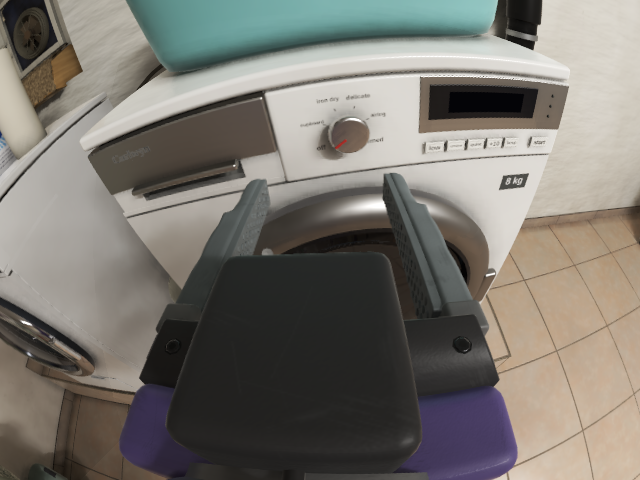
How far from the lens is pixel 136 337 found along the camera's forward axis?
2.170ft

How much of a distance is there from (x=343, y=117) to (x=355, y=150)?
0.036 meters

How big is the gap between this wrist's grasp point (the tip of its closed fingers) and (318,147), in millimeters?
140

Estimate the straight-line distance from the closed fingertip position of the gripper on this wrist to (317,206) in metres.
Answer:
0.156

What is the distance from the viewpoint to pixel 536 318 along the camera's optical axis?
3.487ft

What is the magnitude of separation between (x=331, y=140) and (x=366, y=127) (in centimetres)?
3.5

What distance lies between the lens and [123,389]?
0.822 metres

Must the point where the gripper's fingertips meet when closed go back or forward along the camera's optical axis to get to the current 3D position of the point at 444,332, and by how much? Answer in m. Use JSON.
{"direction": "back", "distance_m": 0.107}

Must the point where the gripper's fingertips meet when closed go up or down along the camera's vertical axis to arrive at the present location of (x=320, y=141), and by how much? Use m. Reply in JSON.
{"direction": "up", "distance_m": 0.071}

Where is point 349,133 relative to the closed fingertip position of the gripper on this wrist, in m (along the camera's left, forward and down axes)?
(-0.024, 0.090, -0.069)

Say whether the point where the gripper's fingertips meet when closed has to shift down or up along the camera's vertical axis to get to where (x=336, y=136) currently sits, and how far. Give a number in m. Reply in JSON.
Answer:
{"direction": "up", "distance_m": 0.066}

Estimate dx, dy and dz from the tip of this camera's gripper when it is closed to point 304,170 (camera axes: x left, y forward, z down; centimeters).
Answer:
(2.0, 14.4, -4.6)

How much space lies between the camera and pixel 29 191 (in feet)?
1.195

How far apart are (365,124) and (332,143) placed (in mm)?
36

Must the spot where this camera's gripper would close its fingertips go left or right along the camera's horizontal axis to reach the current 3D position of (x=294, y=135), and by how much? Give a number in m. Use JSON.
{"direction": "left", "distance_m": 0.029}

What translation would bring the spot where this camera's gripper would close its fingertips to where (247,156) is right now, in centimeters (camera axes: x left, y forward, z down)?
(7.9, 12.2, -5.7)

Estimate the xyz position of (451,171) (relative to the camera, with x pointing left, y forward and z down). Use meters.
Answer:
(-0.163, 0.325, -0.085)

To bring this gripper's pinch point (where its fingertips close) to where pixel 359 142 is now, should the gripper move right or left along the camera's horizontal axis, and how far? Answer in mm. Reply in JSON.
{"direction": "right", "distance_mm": 35}

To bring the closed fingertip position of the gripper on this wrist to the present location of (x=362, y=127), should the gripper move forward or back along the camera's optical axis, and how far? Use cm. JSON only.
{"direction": "forward", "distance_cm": 8.6}

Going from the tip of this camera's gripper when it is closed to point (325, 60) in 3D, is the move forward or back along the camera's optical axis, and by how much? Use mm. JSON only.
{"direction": "forward", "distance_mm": 61}
